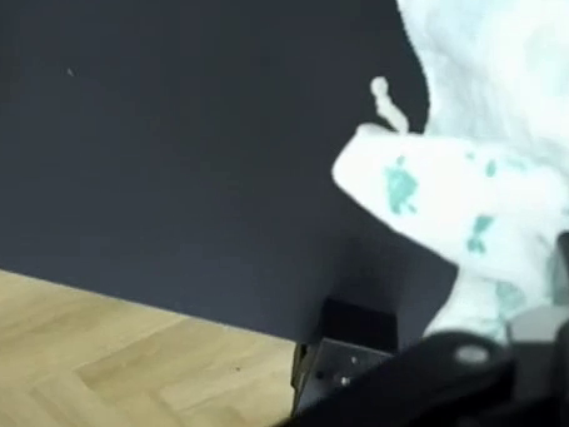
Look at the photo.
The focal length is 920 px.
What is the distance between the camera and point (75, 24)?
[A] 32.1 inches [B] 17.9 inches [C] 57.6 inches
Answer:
B
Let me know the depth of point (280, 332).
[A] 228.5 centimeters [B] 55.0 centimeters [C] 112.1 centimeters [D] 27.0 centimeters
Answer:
B
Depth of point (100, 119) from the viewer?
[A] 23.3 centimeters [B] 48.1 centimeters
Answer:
B
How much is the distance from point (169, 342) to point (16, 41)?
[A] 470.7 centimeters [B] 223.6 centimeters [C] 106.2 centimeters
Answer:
C
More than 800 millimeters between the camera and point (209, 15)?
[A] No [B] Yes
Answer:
A
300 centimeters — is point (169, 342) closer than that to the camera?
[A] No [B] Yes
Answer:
B
